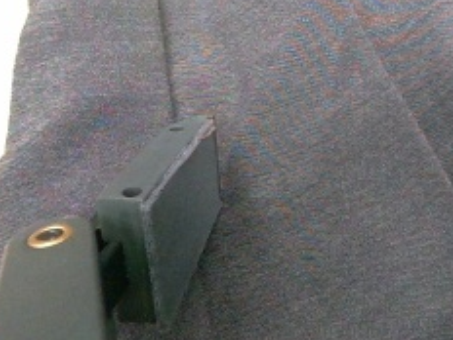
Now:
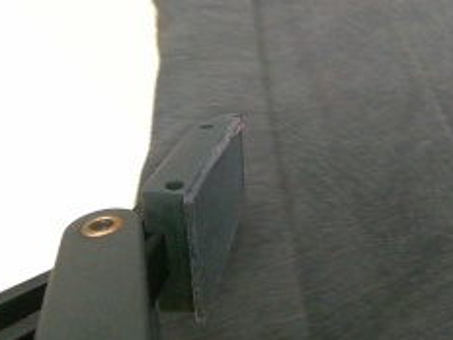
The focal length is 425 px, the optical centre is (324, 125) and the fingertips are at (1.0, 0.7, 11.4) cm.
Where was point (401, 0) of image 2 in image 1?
out of view
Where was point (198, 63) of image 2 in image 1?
[71, 45]
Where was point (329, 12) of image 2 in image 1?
out of view
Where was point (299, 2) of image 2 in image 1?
out of view
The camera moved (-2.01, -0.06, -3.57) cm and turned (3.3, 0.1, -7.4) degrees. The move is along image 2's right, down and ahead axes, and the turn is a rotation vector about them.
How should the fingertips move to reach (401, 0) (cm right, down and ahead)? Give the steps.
Match in image 1: out of view, so can't triangulate
Depth ~ 18.1 cm
Right of the camera = (x - centre x) * depth / focal length = (401 - 324) * 18.1 / 425 = 3.3 cm
Down from the camera = (y - centre y) * depth / focal length = (0 - 125) * 18.1 / 425 = -5.3 cm
Offset = (right, down, depth) - fingertips = (3.3, -5.3, 18.1) - (1.0, 0.7, 11.4) = (2.3, -6.0, 6.7) cm
Is that point where the fingertips would close? no
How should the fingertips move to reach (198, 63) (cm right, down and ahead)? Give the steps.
Match in image 1: (71, 45)
Lens distortion: small
Without the rotation = (71, 45) rotated by (-3.3, -0.1, 7.4) degrees = (84, 38)
Disparity in x = 84 - 198 = -114 px
Pixels from centre = 84 - 324 = -240 px
Depth = (focal length * move right - pixels from centre * move ahead) / disparity = (425 * (-2.01) - (-240) * (-3.57)) / (-114) = (-854.25 - 856.8) / (-114) = -1711.05 / (-114) = 15.0 cm
Right of the camera = (x - centre x) * depth / focal length = (198 - 324) * 15.0 / 425 = -4.4 cm
Down from the camera = (y - centre y) * depth / focal length = (63 - 125) * 15.0 / 425 = -2.2 cm
Offset = (right, down, depth) - fingertips = (-4.4, -2.2, 15.0) - (1.0, 0.7, 11.4) = (-5.4, -2.9, 3.6) cm
Is that point where the fingertips would close? no
